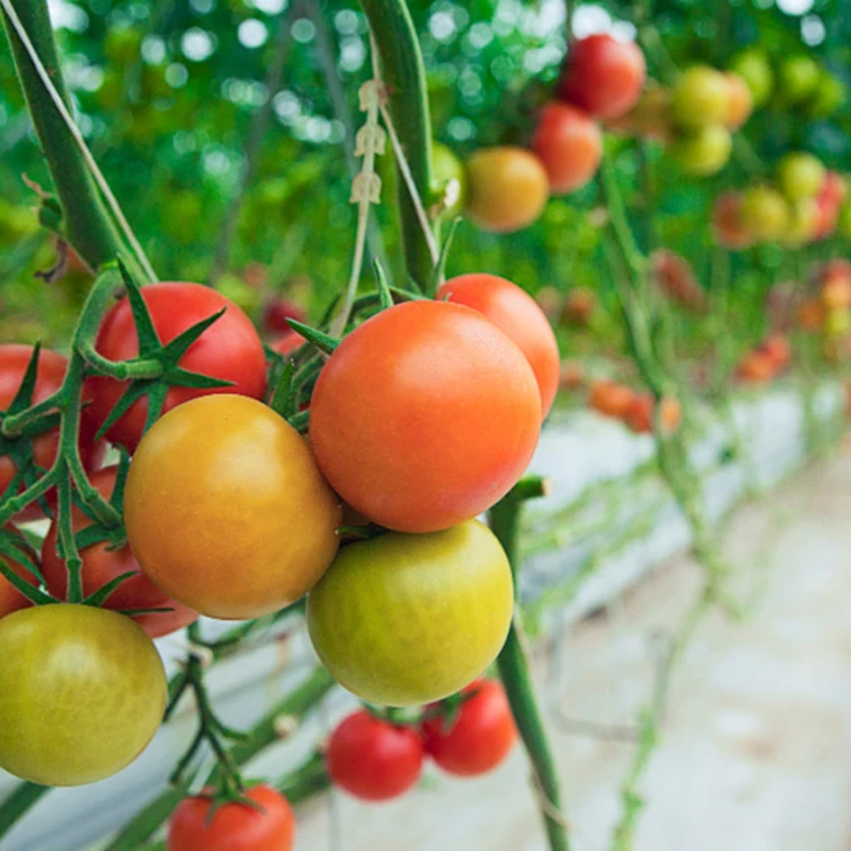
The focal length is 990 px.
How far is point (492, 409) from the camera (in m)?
0.291
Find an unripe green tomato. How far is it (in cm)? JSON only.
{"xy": [64, 692], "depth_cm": 28.4}
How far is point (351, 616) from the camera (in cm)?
30.1
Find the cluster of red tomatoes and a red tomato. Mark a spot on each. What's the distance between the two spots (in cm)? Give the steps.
Cluster of red tomatoes: pixel (217, 516), depth ≈ 27.6 cm
Red tomato: pixel (424, 415), depth ≈ 28.3 cm
Gap across the image ≈ 6.4 cm
Depth gap = 28.3 - 27.6 = 0.7 cm
Straight-line distance = sqrt(gap across the image^2 + depth gap^2) = sqrt(6.4^2 + 0.7^2) = 6.4 cm
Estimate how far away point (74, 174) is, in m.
0.329
